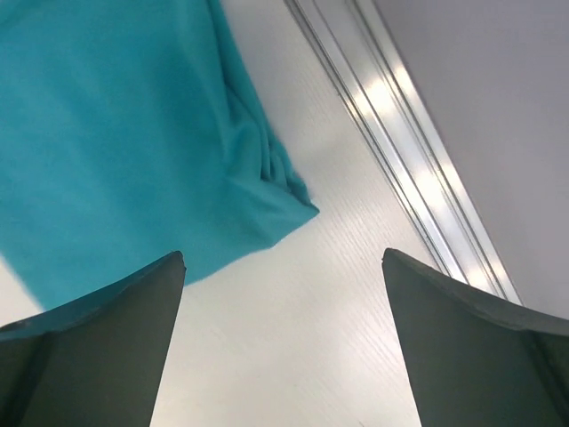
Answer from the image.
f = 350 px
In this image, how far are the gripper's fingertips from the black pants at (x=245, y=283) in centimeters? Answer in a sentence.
I don't see any black pants in this image.

